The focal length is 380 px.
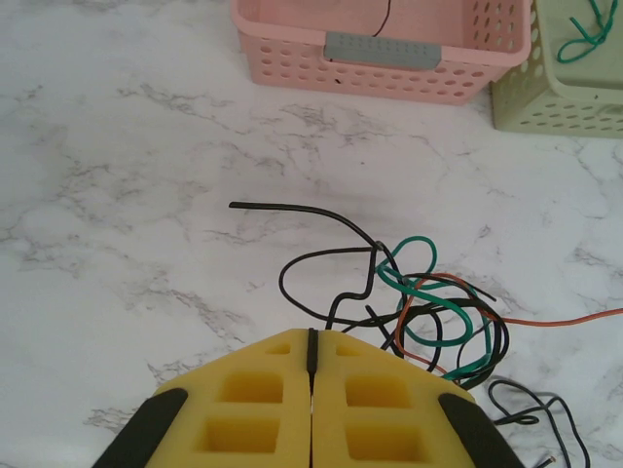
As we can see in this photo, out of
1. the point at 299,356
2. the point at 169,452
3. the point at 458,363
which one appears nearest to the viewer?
the point at 169,452

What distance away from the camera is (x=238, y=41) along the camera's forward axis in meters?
0.339

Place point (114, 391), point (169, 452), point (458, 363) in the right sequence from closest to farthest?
point (169, 452), point (114, 391), point (458, 363)

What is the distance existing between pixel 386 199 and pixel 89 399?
276 mm

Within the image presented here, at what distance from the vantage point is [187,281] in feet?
0.973

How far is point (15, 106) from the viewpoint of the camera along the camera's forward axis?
0.314m

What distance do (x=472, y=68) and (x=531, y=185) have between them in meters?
0.123

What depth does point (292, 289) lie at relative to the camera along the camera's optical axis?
0.301 meters

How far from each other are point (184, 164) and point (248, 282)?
112 millimetres

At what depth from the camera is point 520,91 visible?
11.59 inches

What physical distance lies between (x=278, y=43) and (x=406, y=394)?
259mm

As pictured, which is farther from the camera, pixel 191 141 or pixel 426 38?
pixel 426 38

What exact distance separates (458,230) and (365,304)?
102 mm

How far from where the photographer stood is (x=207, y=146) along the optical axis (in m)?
0.318

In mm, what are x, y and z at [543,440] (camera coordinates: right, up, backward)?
(182, -161, -292)

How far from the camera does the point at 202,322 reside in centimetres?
29.2

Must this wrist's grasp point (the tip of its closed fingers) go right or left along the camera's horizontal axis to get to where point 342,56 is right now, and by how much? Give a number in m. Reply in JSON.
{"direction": "right", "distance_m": 0.021}

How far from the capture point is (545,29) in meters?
0.264

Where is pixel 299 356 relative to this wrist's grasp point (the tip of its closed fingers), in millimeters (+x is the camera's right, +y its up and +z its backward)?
(-3, 5, 18)

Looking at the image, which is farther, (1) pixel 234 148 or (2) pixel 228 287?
(1) pixel 234 148

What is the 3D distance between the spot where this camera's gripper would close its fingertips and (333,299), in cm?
20.8

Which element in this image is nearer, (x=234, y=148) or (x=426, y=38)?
(x=234, y=148)

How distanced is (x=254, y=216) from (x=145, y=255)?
0.298 ft

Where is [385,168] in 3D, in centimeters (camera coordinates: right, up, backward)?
(6.5, 5.6, -32.6)

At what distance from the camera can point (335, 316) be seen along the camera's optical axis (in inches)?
11.69

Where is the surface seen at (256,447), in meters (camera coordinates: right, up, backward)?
(-0.009, -0.036, -0.063)

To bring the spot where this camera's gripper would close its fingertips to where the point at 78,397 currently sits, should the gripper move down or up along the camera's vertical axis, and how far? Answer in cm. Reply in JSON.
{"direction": "down", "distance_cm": 9.0}
